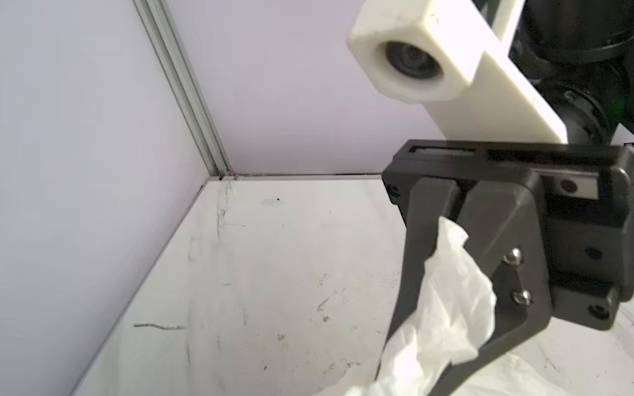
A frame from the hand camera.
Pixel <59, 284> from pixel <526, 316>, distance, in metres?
0.53
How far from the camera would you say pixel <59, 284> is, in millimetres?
526
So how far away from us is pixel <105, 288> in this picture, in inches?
23
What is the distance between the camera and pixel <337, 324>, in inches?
20
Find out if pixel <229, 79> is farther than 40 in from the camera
No.
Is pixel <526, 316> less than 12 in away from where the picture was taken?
Yes.
